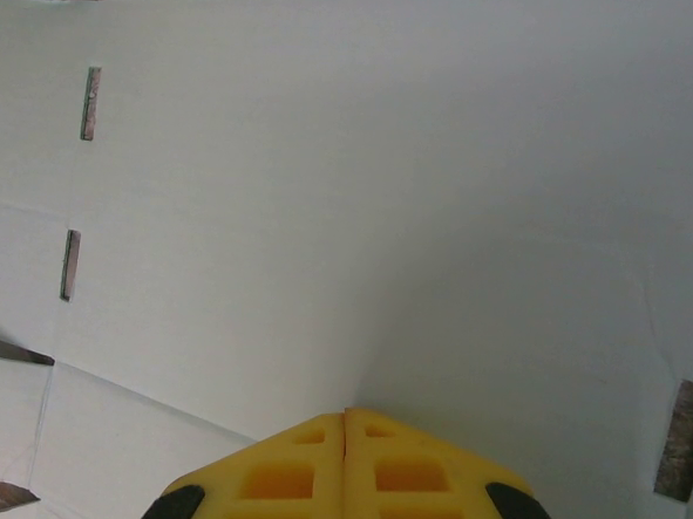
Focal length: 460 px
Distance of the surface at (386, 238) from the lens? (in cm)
~9 cm
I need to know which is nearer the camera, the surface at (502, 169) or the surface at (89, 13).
The surface at (502, 169)
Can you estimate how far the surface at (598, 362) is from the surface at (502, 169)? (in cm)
~4 cm
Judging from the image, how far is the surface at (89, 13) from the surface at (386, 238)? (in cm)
~11 cm
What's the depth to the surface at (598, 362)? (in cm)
~8 cm
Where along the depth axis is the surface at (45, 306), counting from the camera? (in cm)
~13 cm
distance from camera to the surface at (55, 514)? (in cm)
~13 cm
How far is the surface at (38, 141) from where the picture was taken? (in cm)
~13 cm
